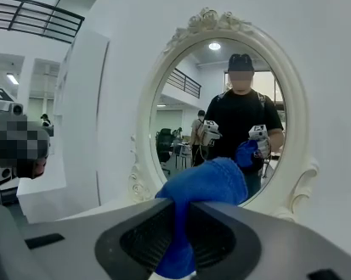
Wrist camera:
Relative to the camera, point x=172, y=63 is deeper than the cloth located at x=197, y=195 by 33.2 centimeters.
Seen from the camera, point x=118, y=219 lies at a depth of 6.7 centimeters.
The image puts point x=280, y=54 at a depth of 21.1 centimeters.
